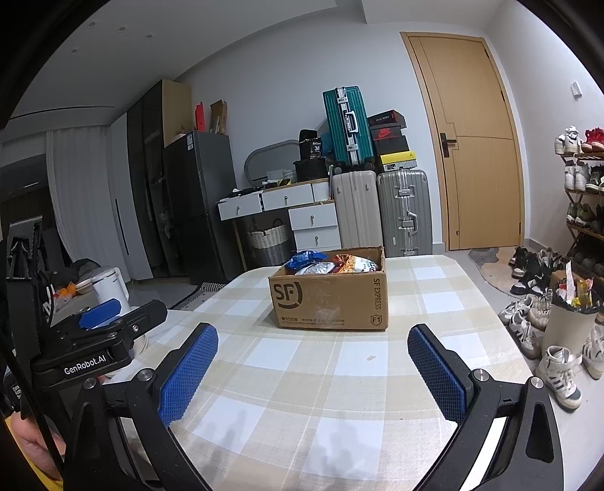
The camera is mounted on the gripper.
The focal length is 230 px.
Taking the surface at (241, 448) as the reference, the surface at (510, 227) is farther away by 5.9 feet.
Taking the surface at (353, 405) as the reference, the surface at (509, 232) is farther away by 5.8 feet.
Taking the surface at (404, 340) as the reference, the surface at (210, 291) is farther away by 6.0 feet.
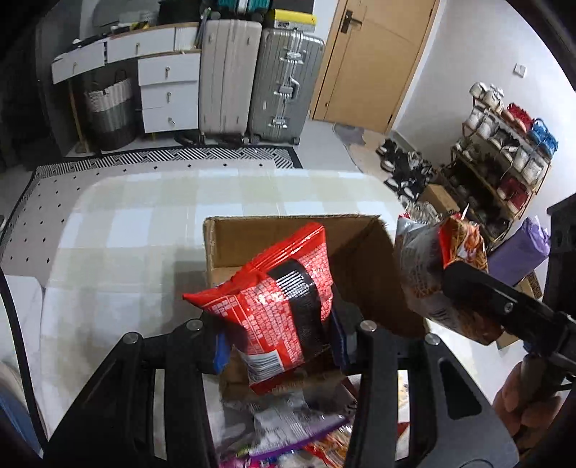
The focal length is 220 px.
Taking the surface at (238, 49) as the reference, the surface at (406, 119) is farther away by 4.1 feet.
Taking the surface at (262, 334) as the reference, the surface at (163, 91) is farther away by 3.3 feet.
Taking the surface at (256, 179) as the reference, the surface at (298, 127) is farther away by 3.5 feet.
